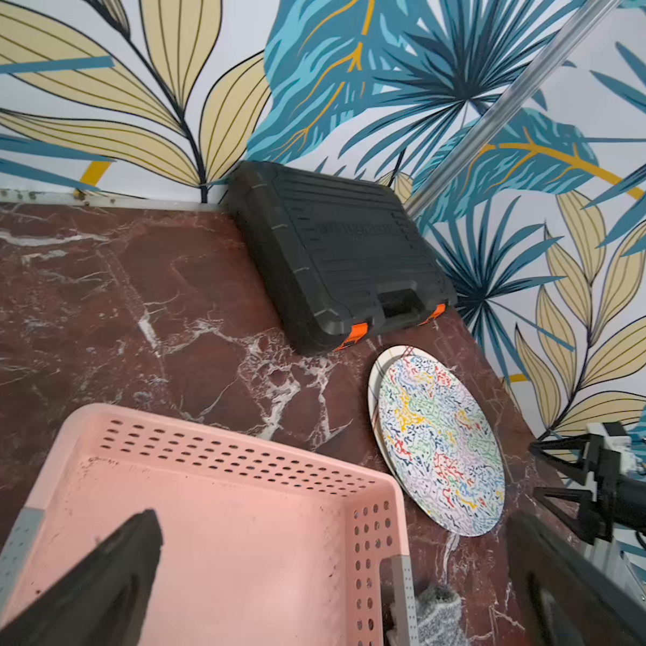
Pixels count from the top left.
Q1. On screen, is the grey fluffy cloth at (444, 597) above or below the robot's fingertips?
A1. In the picture, the grey fluffy cloth at (444, 597) is below the robot's fingertips.

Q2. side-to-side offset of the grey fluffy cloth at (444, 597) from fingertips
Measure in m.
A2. Lining my fingers up with the grey fluffy cloth at (444, 597) takes a sideways move of 0.128 m to the right.

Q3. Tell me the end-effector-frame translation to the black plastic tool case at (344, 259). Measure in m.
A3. In the end effector's own frame, reaching the black plastic tool case at (344, 259) takes a move of 0.020 m to the right, 0.073 m down and 0.443 m forward.

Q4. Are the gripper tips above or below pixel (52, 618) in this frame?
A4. In the frame, the gripper tips are above pixel (52, 618).

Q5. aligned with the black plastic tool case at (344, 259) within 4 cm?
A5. nope

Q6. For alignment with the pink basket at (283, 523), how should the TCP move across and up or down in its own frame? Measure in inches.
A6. To center the pink basket at (283, 523) on the tool axis, the gripper moves 1.9 in to the left and 9.7 in down.

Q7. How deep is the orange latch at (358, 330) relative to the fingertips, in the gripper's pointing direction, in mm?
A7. Along the tool axis, the orange latch at (358, 330) sits beyond the tool tip by 367 mm.

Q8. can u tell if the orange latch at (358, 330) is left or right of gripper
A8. For alignment with the orange latch at (358, 330), the direction of travel is right.

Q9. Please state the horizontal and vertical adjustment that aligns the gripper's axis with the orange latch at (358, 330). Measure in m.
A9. To center the orange latch at (358, 330) on the tool axis, the gripper moves 0.037 m to the right and 0.142 m down.

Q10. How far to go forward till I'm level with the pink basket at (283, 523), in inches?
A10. Moving straight along its axis, the tool tip reaches the level of the pink basket at (283, 523) after 7.0 in.

